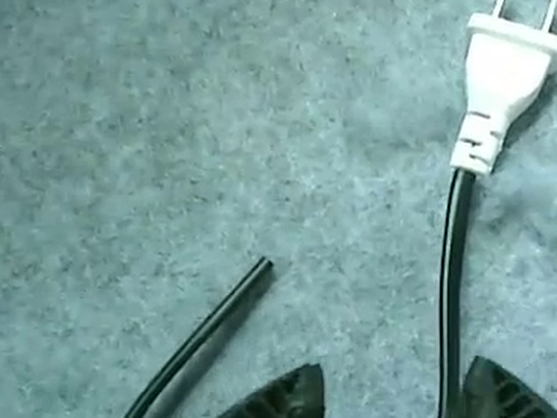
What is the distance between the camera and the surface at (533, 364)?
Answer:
Looks like 6.7 inches.
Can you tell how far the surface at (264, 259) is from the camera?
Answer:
It's 7.2 inches away.
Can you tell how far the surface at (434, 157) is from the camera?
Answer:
Looks like 7.4 inches.
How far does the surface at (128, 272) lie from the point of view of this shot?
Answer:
7.3 inches, roughly.
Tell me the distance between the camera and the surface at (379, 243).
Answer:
The depth is 7.2 inches.
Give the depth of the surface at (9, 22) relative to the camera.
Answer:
Its depth is about 8.2 inches.
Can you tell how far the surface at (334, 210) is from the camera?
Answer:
Its depth is about 7.3 inches.
